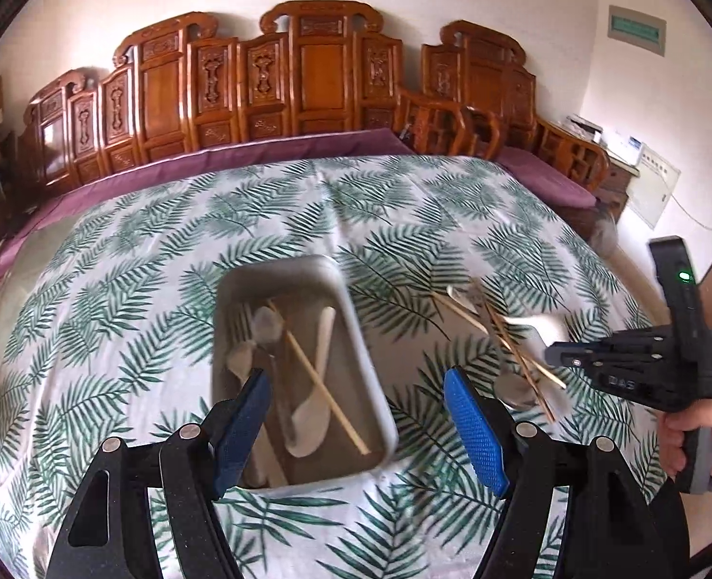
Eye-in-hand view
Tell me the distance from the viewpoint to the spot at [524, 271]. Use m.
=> About 0.387 meters.
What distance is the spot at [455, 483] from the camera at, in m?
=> About 0.193 meters.
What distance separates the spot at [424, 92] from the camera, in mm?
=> About 1117 millimeters.
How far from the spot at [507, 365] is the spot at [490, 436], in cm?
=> About 23.3 centimeters.
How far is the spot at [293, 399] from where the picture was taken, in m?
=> About 0.240 meters.
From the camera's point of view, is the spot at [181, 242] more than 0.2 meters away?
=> Yes.
